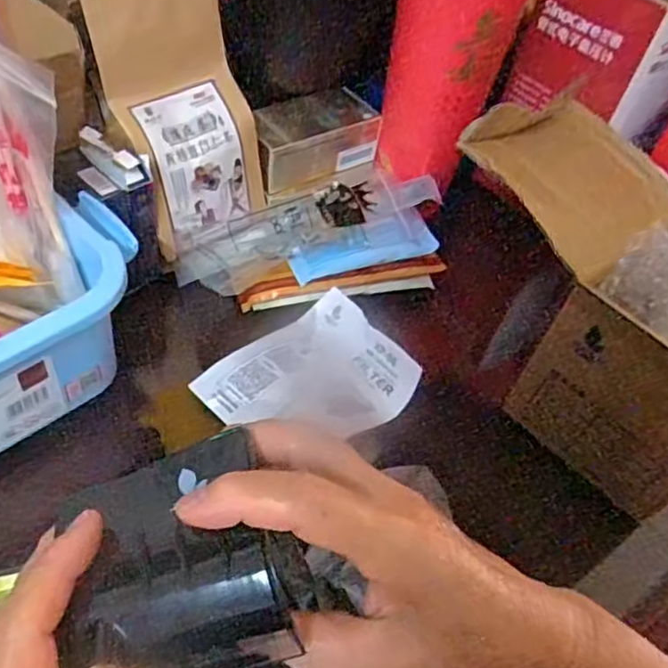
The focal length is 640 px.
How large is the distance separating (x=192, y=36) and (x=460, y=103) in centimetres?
19.8

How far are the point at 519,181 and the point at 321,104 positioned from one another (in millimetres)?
201

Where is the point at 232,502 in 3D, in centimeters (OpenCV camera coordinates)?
(-3.5, 5.7, 20.6)

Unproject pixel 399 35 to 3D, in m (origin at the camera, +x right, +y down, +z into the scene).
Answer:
(0.044, -0.216, 0.491)

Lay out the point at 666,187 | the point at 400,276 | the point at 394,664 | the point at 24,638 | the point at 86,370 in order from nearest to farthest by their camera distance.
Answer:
1. the point at 24,638
2. the point at 394,664
3. the point at 86,370
4. the point at 666,187
5. the point at 400,276

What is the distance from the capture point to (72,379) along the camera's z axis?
0.365 m

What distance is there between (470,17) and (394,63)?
0.246ft

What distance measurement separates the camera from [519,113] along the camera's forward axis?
0.392 metres

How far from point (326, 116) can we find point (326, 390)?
0.750 feet

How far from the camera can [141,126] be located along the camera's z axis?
1.427ft

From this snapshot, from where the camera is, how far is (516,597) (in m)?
0.238

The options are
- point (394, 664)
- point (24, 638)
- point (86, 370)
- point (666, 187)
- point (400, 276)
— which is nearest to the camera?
point (24, 638)

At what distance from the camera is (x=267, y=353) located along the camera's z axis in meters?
0.444

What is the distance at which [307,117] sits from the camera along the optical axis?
517 millimetres

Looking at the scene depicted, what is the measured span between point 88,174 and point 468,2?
27.1 centimetres

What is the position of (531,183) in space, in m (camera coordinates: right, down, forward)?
(0.111, -0.086, 0.391)

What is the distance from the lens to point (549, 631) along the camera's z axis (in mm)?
237

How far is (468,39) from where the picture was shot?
1.497 ft

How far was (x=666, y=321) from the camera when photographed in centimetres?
34.7

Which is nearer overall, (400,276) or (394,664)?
(394,664)

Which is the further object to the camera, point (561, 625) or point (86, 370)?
point (86, 370)

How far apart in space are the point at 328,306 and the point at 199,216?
0.118 meters

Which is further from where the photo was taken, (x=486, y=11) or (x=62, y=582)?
(x=486, y=11)
